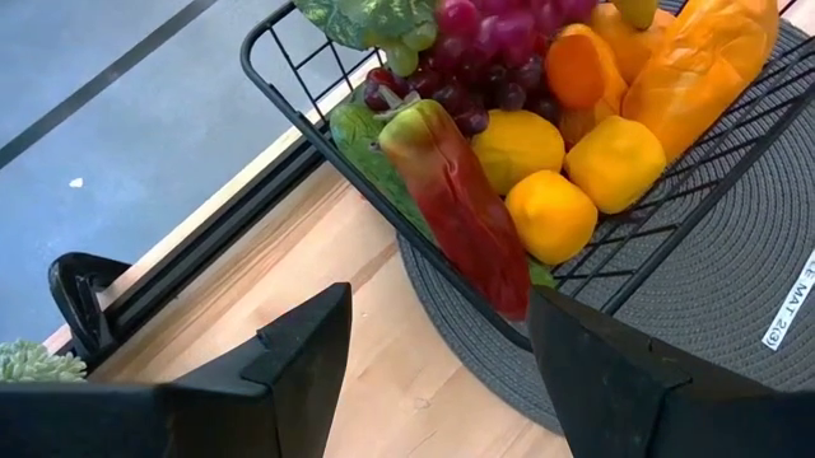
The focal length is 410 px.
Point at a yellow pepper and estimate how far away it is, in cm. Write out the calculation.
Position in the image: (615, 159)
Opposite edges: (589, 133), (644, 191)
Span in pixels = sqrt((644 - 589)**2 + (191 - 133)**2) = 80 px
Physical span ~ 4.4 cm
Distance from the camera = focal length * physical span / span in pixels = 410 * 4.4 / 80 = 22.6 cm
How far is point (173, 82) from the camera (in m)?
1.43
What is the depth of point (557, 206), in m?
0.22
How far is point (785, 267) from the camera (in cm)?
27.8
